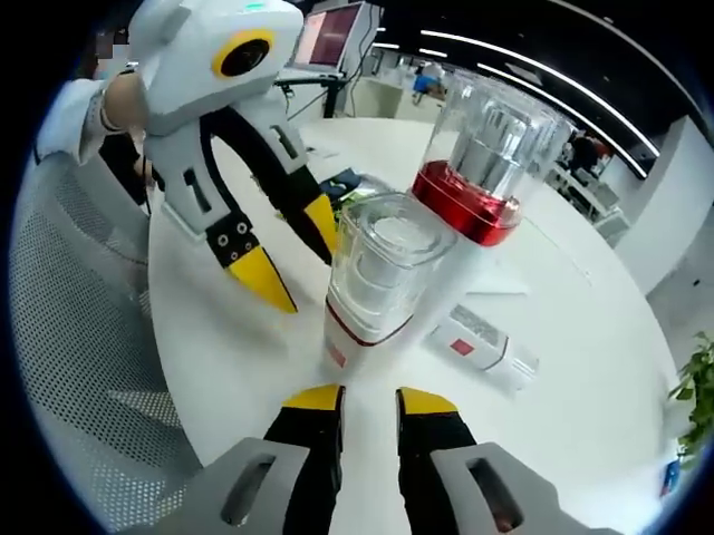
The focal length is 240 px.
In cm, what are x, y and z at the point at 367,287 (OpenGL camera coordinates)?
(-0.1, -0.2, -6.8)

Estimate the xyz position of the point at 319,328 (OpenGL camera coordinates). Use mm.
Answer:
(-38, -36, -166)

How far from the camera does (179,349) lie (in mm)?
125

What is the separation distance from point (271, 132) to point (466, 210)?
11.8cm

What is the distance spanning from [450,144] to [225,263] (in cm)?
11.1

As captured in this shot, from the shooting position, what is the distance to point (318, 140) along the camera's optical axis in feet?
1.300

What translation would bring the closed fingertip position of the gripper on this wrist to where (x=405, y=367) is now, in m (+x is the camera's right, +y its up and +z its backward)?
(0.013, -0.008, -0.033)

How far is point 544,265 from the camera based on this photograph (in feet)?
0.982

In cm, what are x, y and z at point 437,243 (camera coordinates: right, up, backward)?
(1.8, 1.0, -6.2)

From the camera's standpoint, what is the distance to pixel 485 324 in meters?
0.163

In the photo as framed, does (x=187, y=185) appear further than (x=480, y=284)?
No

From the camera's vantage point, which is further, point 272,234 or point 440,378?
point 272,234

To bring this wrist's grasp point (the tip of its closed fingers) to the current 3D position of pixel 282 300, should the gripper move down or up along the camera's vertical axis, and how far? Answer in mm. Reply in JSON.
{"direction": "up", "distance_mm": 43}

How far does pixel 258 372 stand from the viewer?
0.135m

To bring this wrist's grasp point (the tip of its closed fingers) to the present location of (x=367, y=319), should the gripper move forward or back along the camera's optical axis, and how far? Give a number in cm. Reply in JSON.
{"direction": "back", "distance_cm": 5.3}

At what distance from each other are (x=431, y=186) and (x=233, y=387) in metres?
0.158

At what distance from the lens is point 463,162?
64 mm

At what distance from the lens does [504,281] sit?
9.74 inches

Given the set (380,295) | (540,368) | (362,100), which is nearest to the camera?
(380,295)

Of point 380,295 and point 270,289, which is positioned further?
point 270,289

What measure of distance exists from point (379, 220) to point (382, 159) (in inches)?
14.89

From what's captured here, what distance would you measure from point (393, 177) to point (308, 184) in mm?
244

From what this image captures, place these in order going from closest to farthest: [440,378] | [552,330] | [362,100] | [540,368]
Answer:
[440,378] < [540,368] < [552,330] < [362,100]

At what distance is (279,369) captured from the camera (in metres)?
0.140

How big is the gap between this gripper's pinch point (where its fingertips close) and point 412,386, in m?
0.036

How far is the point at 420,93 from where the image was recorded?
82.51 inches

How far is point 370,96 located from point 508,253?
11.592 ft
